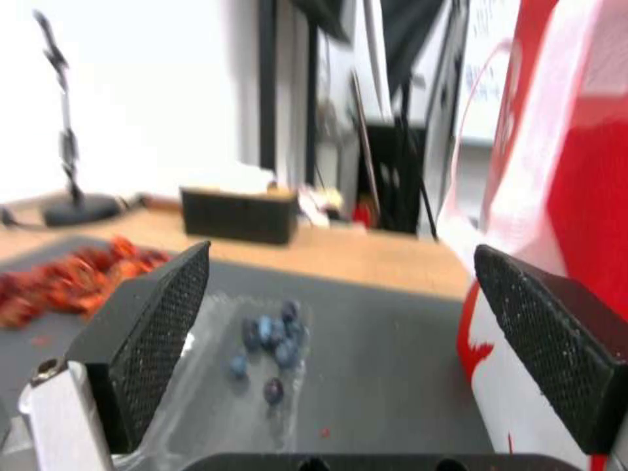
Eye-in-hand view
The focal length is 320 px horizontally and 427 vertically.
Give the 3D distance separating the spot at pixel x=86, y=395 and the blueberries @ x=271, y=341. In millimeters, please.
Best guess: 318 millimetres.

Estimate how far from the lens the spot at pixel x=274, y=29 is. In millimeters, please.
Approximately 789 millimetres.

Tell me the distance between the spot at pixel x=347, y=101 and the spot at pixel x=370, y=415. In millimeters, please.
Straight line: 2460 millimetres.

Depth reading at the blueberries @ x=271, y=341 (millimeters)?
It's about 375 millimetres away.

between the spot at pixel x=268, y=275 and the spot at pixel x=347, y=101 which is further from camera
The spot at pixel x=347, y=101 is more distant.

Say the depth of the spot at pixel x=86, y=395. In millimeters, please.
64 millimetres.

